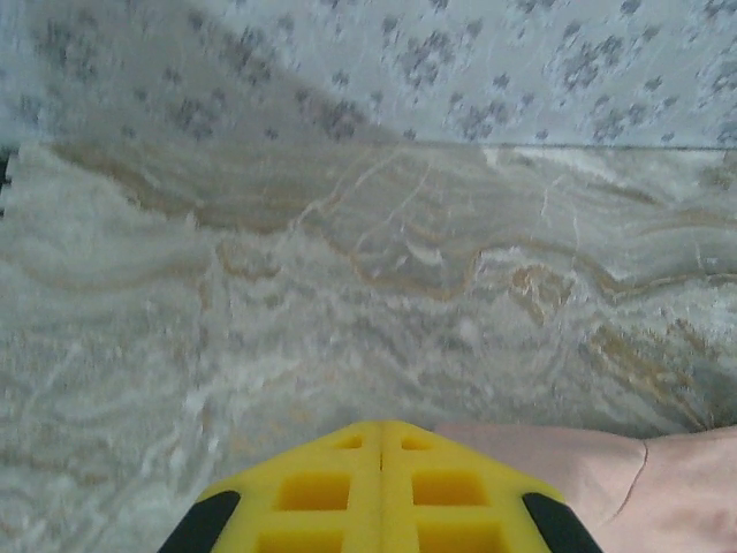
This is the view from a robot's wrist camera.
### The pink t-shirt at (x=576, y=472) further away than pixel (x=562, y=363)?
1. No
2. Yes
1

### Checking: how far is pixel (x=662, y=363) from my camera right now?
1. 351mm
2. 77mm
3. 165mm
1

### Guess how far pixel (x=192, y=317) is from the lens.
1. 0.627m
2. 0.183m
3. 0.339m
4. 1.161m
3

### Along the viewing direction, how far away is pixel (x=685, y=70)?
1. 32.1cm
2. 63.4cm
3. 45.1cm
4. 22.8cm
1

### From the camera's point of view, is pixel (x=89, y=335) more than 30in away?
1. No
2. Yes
1

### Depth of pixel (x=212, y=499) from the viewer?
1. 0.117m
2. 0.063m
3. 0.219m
2

